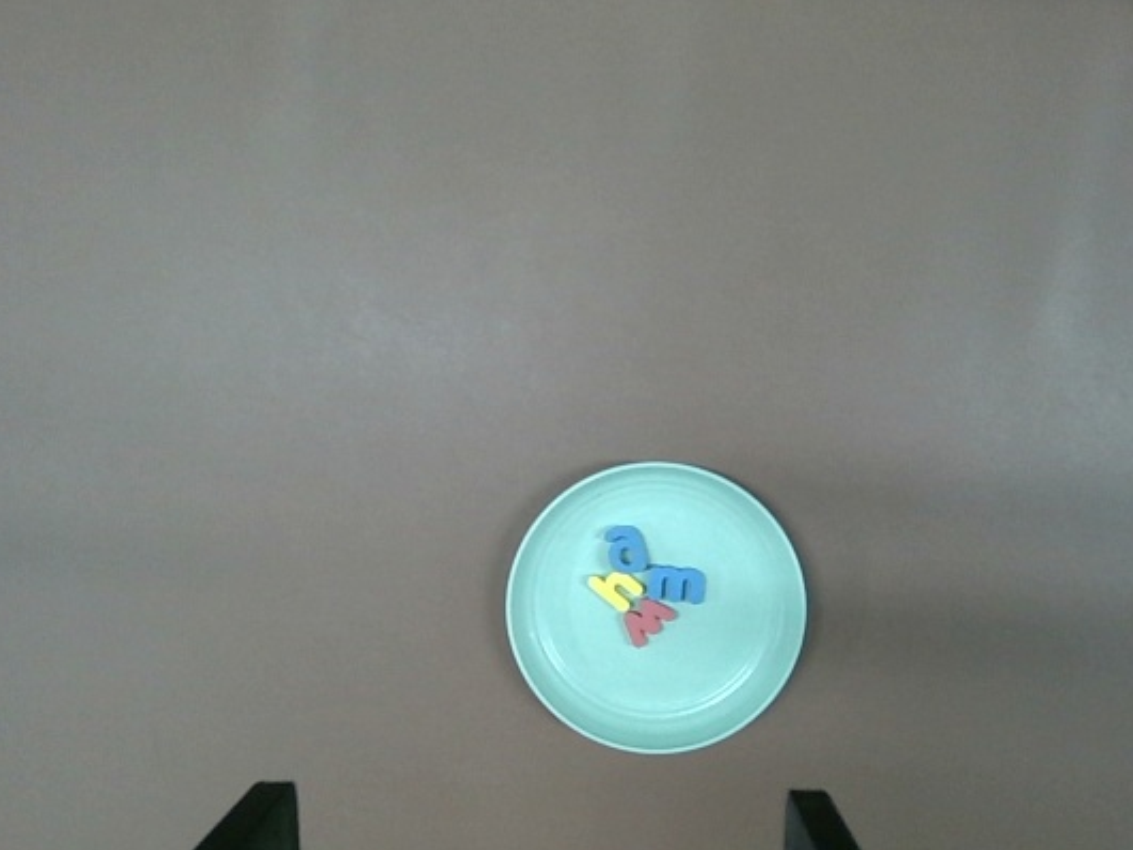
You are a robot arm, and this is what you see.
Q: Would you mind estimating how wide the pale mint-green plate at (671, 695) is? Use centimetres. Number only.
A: 20.1
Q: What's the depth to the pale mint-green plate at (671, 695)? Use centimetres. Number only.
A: 58.3
